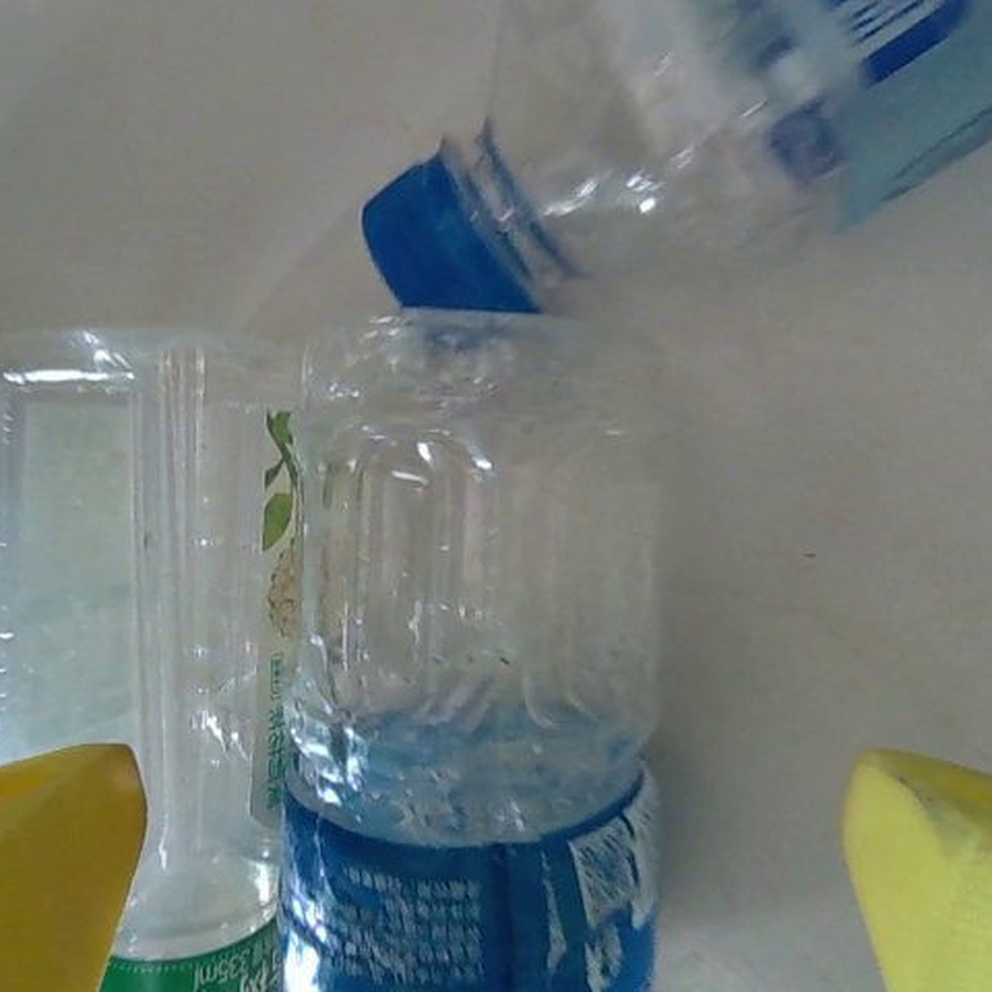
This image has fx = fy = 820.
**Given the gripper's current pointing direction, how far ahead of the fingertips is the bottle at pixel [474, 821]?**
1 centimetre.

